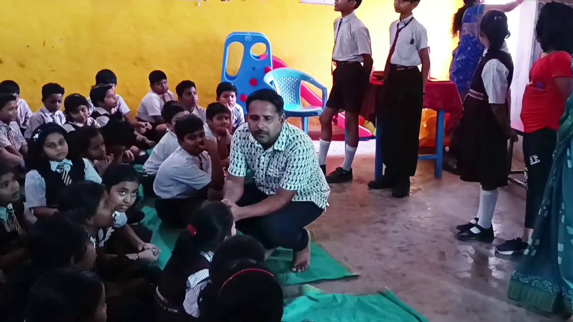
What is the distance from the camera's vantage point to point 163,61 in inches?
197

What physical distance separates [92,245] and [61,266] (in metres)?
0.26

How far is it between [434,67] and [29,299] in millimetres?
5053

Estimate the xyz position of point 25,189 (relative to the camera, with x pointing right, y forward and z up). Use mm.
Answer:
(-1184, 2527, -129)

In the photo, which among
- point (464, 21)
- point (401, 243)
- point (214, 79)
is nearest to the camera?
point (401, 243)

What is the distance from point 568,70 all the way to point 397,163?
1.58m

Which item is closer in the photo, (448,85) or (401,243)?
(401,243)

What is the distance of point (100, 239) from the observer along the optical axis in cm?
240

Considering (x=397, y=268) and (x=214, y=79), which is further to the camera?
(x=214, y=79)

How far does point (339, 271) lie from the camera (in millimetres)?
2619

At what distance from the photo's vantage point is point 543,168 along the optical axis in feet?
8.06

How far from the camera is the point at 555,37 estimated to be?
230 centimetres

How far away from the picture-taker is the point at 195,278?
1.63m

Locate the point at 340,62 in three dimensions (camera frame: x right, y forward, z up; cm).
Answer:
(39, 397, 71)

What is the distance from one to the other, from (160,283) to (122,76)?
11.5ft

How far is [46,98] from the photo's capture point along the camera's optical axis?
3918 mm

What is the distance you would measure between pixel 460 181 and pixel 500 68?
155cm

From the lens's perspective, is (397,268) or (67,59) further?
(67,59)

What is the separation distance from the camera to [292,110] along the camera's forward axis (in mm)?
4559

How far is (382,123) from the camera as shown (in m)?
3.84

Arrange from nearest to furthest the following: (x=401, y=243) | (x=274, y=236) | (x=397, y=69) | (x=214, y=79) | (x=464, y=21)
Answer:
1. (x=274, y=236)
2. (x=401, y=243)
3. (x=397, y=69)
4. (x=464, y=21)
5. (x=214, y=79)

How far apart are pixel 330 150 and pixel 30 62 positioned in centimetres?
267

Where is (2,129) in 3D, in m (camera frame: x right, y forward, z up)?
(-1.81, 3.54, 0.20)
